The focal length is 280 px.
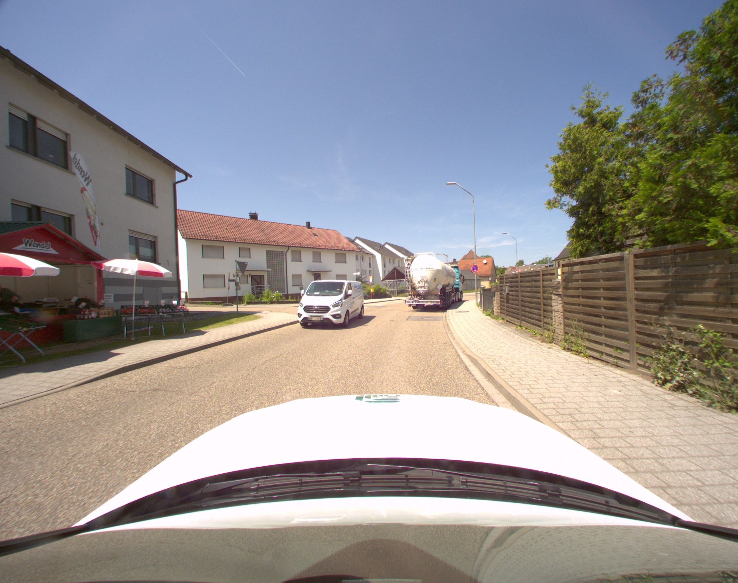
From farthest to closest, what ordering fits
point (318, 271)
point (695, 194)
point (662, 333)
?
point (318, 271), point (662, 333), point (695, 194)

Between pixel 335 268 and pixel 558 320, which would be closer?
pixel 558 320

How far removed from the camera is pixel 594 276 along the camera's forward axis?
494 cm

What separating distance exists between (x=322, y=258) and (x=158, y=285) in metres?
21.1

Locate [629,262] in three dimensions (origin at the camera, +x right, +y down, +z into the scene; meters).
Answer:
(3.85, -0.40, 4.17)

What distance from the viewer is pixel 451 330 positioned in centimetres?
999

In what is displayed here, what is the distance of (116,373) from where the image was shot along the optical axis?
494cm

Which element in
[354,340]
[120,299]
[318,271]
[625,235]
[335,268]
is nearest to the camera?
[625,235]

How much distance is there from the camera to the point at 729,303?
2.93 m

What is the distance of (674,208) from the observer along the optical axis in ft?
11.3

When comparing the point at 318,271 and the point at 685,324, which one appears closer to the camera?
the point at 685,324

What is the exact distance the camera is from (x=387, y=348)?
7.18 meters

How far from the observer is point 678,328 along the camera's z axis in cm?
344

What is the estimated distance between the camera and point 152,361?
567 centimetres

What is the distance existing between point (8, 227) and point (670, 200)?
1284 centimetres

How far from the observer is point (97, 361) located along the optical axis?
547cm

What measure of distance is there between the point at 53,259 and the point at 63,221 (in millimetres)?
5266

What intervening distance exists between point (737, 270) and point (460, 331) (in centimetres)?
688

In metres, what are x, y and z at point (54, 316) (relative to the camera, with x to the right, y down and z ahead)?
(-8.10, 0.68, 7.00)

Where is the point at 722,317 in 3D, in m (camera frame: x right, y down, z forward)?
(3.81, 0.30, 3.02)

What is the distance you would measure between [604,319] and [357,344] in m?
5.39

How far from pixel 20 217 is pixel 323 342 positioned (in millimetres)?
10109

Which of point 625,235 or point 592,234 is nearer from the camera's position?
point 625,235
